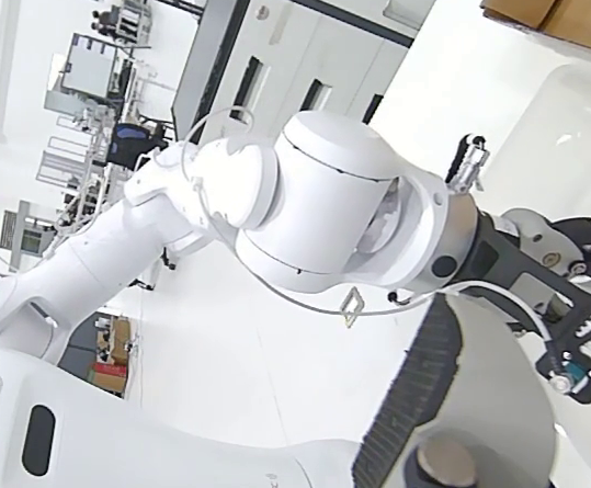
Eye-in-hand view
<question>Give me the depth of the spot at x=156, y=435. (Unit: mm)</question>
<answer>~459 millimetres.</answer>
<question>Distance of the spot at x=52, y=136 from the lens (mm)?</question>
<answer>~5242 millimetres.</answer>
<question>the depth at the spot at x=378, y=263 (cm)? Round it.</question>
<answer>~37 centimetres.</answer>
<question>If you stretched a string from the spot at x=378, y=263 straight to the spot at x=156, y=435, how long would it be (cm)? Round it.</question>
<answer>~26 centimetres.</answer>
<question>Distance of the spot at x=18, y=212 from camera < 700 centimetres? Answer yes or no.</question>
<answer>Yes.</answer>
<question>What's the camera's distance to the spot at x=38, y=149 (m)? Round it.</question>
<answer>~5.32 metres.</answer>
